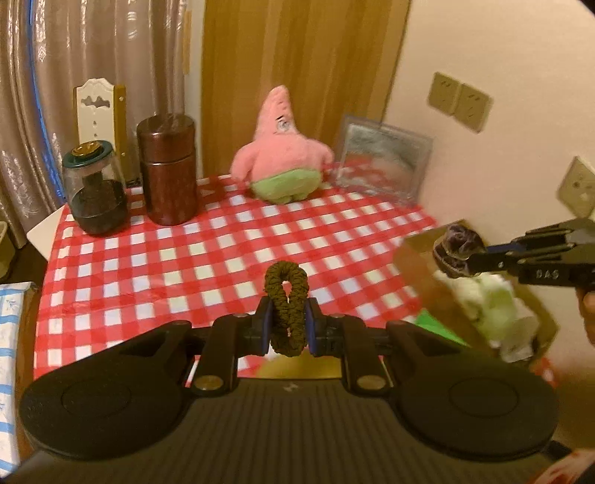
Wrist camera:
**Question:** What distance is the red checked tablecloth at (208, 257) from the camera at?
**Answer:** 0.461 m

**Question:** Can you tell me whether pixel (95, 221) or pixel (65, 205) is closer to the camera?
**Answer:** pixel (95, 221)

**Question:** How far from the brown canister at (167, 168) is pixel (65, 205)?
**Answer:** 0.323 m

